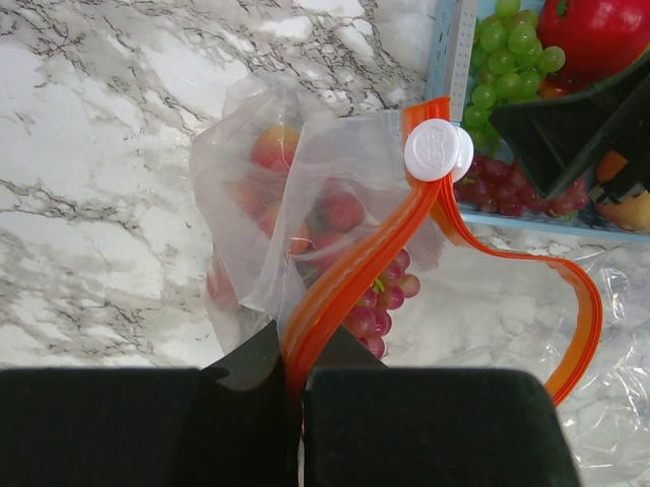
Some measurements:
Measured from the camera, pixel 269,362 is 8.0cm away.
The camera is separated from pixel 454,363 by 38.4cm.
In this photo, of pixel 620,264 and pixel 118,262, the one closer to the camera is pixel 118,262.
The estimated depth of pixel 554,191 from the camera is 24.1cm.
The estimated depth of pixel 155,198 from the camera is 31.3cm.
